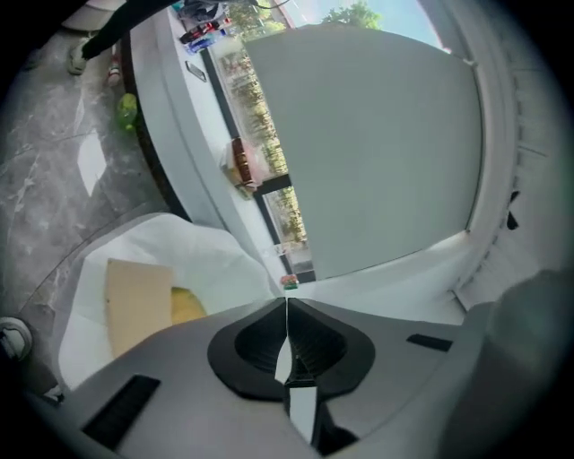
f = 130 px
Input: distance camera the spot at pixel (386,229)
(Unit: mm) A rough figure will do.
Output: 876 mm
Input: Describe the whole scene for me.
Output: A gripper at the bottom of the view points toward a white window ledge with some small items on it, beside a window mostly covered by a grey shade. A white bag or liner holding a tan, flat piece sits near the gripper, and a shiny grey floor with a green object on it is visible to the left. The view looks tilted and curved at the edges.
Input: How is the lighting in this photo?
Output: Daylight comes in around the shade, leaving the outdoors bright and a glossy reflection on the floor.
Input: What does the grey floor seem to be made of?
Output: It looks like polished stone or marble-patterned tile with pale veins.
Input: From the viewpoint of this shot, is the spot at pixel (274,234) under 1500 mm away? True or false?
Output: true
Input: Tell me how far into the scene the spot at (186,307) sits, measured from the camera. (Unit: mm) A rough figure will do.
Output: 340 mm
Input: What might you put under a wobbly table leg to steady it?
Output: A folded piece of cardboard
